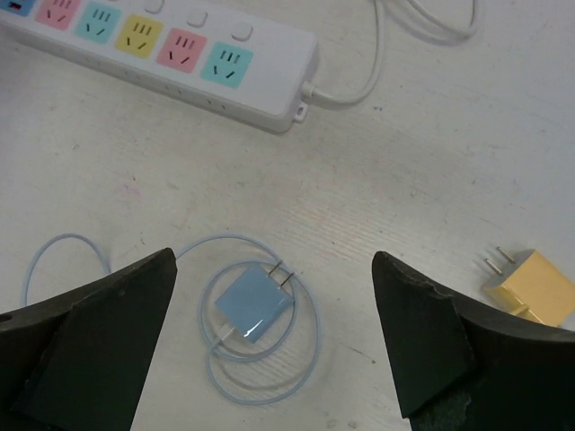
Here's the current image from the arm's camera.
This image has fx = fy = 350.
<question>my fingertips and the yellow plug located at (527,287), less than 0.1 metres apart? Format: JSON</question>
<answer>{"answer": false}</answer>
<question>Robot self-check: advance 0.1 metres in gripper direction; still short of the white power strip located at (238,65)? Format: JSON</question>
<answer>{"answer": true}</answer>
<question>In this picture, the white power strip located at (238,65) is left of the gripper or right? Format: JSON</question>
<answer>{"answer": "left"}</answer>
